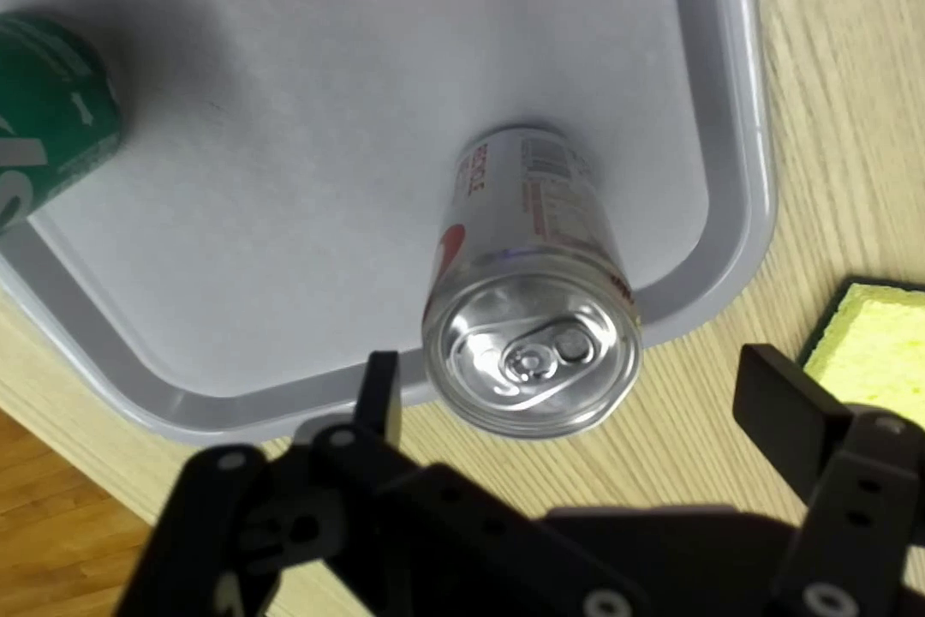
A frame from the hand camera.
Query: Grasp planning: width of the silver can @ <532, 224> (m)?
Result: 0.050 meters
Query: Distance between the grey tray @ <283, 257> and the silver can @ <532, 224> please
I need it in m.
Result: 0.141 meters
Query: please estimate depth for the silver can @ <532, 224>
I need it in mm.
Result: 159 millimeters
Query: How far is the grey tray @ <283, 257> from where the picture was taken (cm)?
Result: 26.6 centimeters
